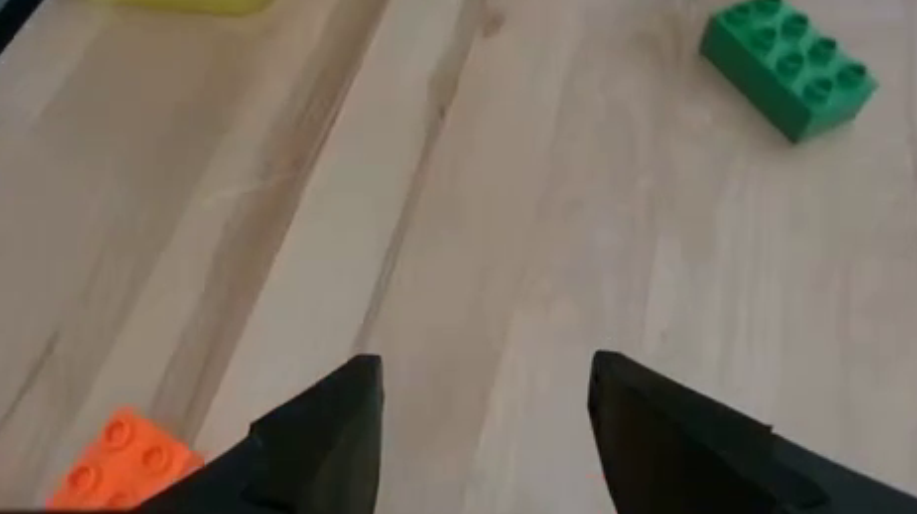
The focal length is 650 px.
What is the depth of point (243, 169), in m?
0.274
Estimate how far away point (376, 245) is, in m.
0.251
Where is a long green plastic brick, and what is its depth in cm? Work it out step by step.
Location: (786, 66)
Edges: (731, 7), (846, 122)
Size in the image = √((846 − 731)² + (122 − 7)²) = 163 px
Real size ≈ 6.6 cm
Distance from the camera = focal length × real size ÷ size in the image = 650 × 6.6 ÷ 163 = 26.3 cm
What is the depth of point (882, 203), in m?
0.243
